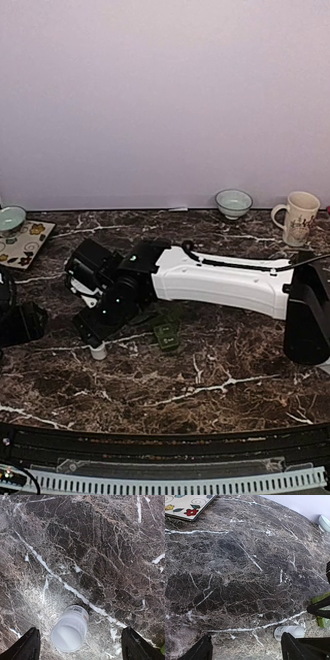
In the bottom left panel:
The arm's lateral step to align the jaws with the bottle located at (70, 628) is 0.3 inches left.
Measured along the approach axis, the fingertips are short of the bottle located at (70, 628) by 0.3 inches.
